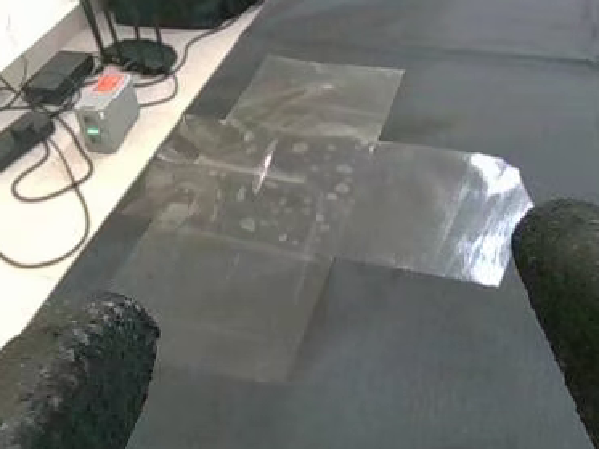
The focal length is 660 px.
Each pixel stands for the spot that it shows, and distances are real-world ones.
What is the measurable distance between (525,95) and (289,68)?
0.11 m

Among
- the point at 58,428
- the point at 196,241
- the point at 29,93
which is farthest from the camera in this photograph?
the point at 29,93

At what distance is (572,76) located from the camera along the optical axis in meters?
0.30

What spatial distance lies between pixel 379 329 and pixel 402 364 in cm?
1.5

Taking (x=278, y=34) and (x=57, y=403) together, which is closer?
(x=57, y=403)

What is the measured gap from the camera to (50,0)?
1.64 metres

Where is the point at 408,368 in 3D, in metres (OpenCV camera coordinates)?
(0.032, 0.041, 0.187)

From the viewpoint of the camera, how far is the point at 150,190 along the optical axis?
266mm

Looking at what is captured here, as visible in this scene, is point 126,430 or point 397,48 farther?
point 397,48

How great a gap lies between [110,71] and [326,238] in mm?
1459

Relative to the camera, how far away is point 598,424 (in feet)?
0.25

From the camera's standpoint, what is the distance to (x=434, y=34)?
343 mm

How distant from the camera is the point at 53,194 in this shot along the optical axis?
1.24 m

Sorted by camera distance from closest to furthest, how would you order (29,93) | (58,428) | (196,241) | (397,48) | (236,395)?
(58,428)
(236,395)
(196,241)
(397,48)
(29,93)

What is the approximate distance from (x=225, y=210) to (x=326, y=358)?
0.261 feet

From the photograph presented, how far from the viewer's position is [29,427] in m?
0.07

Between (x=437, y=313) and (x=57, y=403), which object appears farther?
(x=437, y=313)

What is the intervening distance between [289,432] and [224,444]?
0.060 feet

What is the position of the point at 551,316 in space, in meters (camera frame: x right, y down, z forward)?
(0.034, 0.013, 0.088)

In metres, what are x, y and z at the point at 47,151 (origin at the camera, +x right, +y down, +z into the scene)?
(-0.510, -0.148, 1.352)

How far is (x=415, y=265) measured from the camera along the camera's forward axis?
214mm

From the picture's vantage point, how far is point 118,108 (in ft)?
4.34
